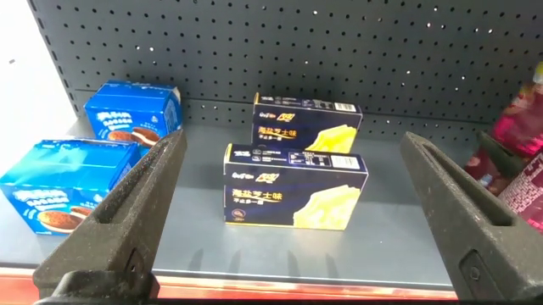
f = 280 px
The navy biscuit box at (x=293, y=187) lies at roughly 31.8 cm from the camera.
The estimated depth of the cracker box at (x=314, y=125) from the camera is 41.5 cm.
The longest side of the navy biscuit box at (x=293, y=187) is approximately 15.8 cm.
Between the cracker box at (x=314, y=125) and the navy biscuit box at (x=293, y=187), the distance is 13.2 cm.
